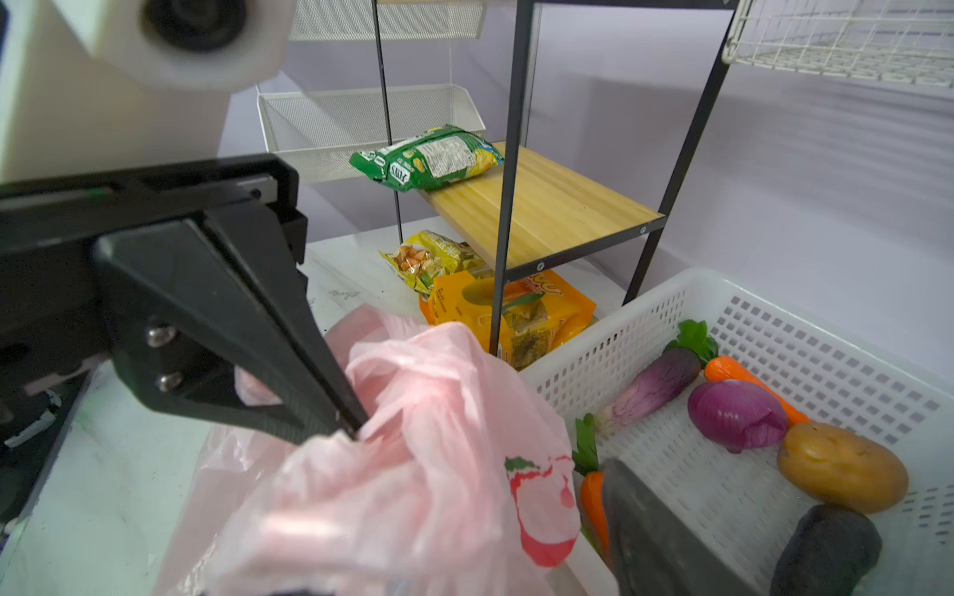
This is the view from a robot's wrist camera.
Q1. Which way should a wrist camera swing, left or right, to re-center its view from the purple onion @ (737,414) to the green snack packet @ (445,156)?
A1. left

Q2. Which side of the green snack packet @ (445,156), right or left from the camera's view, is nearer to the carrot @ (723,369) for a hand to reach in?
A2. right

